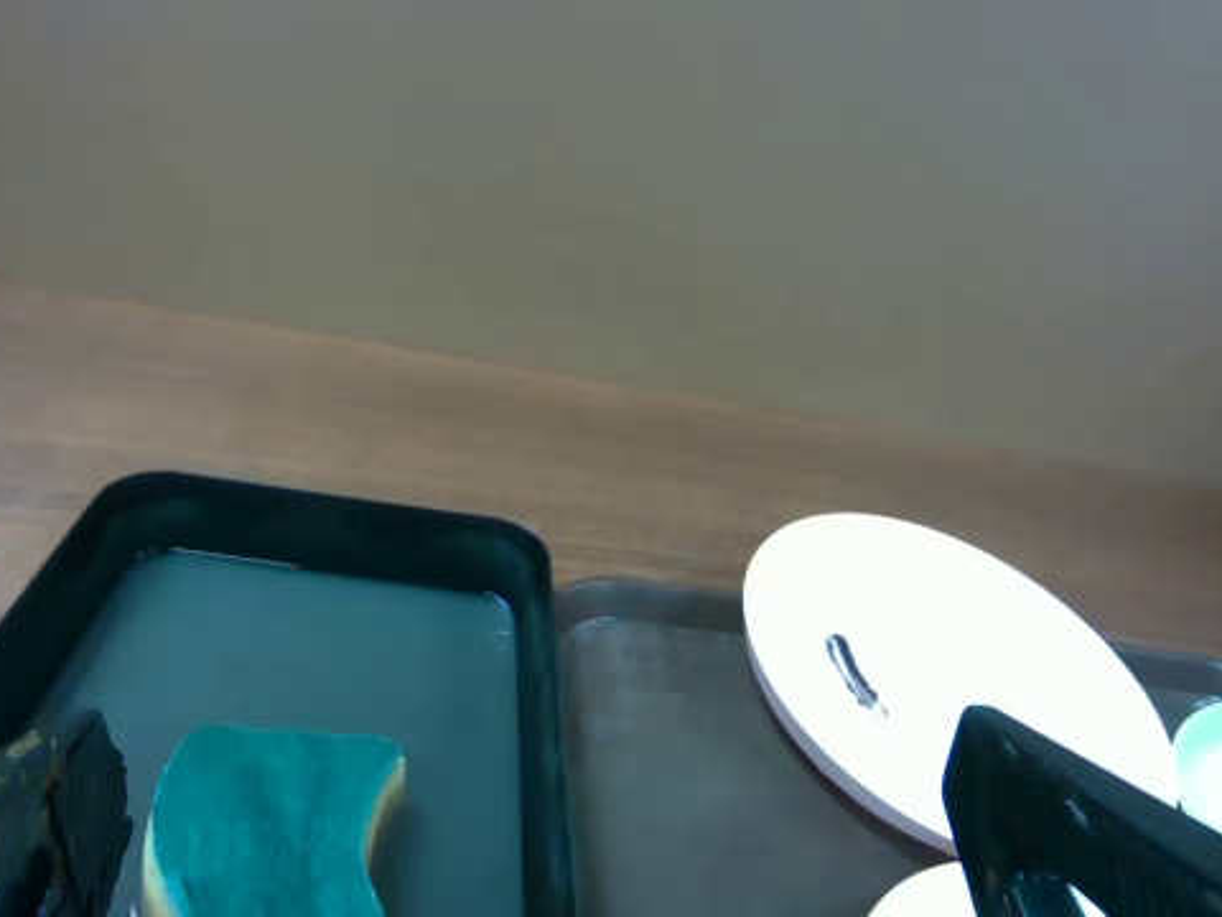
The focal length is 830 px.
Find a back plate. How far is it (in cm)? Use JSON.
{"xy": [943, 666], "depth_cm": 38.3}
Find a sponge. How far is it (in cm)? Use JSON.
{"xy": [271, 816], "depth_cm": 23.4}
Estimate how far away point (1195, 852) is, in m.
0.062
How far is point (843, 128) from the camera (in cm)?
55.0
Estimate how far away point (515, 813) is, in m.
0.283
